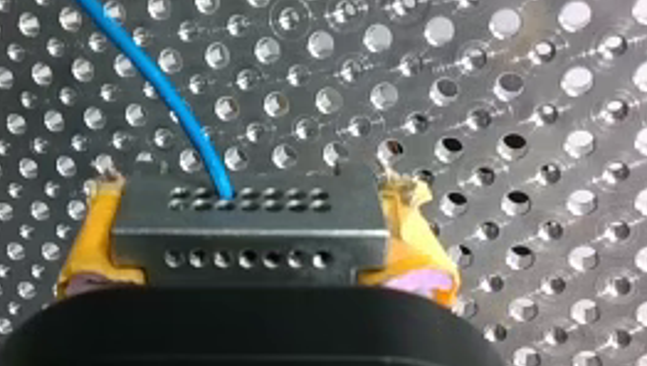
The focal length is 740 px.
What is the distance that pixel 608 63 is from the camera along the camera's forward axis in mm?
239

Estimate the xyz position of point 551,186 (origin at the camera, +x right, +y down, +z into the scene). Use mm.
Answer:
(76, 1, 257)

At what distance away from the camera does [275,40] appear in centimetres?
26.6

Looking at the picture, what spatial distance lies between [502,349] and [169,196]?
19.8cm

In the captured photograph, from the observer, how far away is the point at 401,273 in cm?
11.8

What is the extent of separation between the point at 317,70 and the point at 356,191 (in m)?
0.152

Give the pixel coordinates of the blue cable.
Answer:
(109, 33)

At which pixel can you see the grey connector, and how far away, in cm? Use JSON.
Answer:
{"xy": [245, 231], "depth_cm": 10.9}

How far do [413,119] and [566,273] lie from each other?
74 millimetres

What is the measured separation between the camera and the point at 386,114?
0.865 feet

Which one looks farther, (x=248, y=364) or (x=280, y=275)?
(x=280, y=275)

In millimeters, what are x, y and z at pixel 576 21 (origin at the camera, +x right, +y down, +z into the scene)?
(77, -50, 237)

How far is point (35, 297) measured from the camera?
1.131 feet

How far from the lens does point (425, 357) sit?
8.1 centimetres

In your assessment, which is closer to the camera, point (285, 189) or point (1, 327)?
point (285, 189)

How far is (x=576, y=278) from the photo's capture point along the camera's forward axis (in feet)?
0.871

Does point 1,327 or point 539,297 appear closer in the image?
point 539,297

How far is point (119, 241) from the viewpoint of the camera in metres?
0.109
